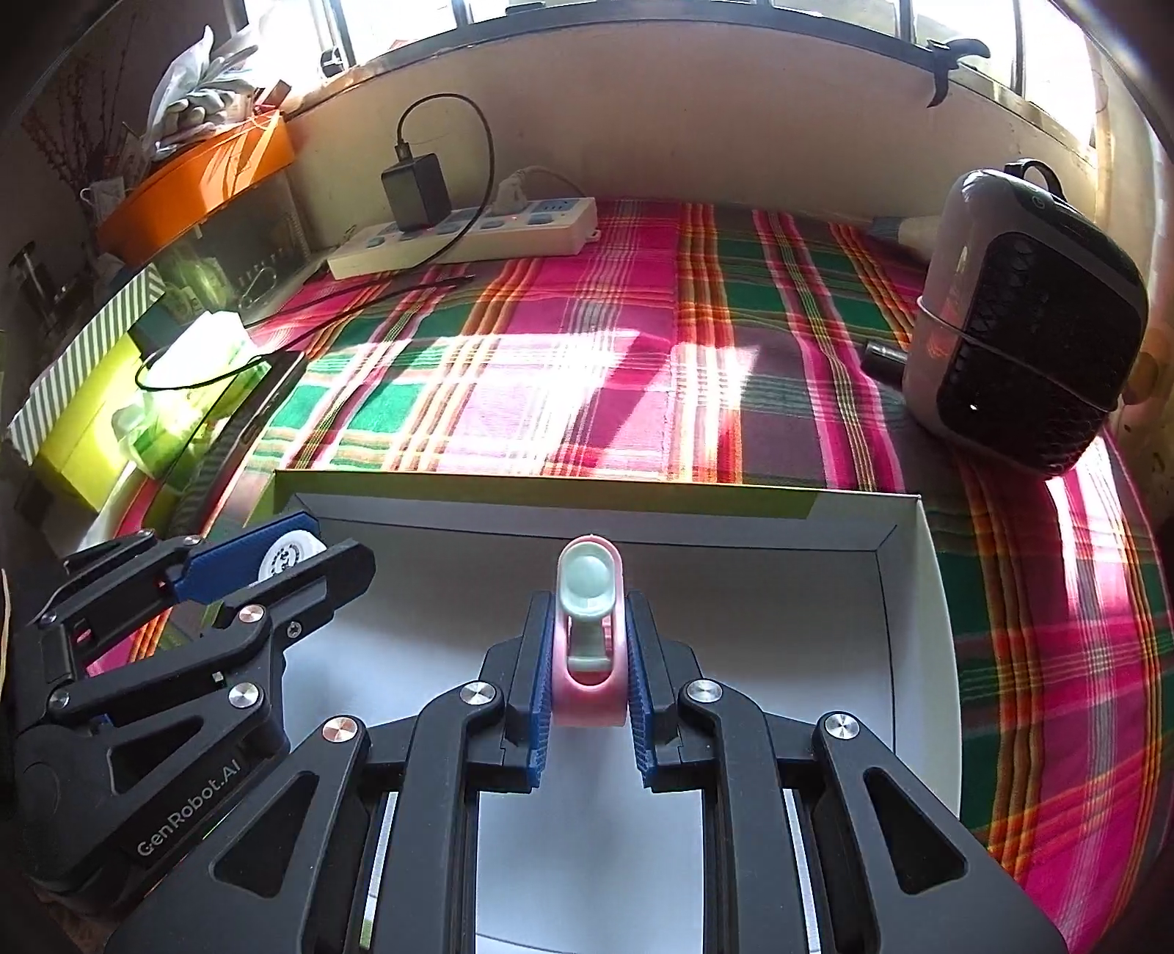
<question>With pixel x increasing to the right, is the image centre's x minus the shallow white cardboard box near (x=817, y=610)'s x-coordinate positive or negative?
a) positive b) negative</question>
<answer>b)</answer>
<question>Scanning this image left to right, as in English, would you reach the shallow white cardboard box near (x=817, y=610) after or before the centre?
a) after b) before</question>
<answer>a)</answer>
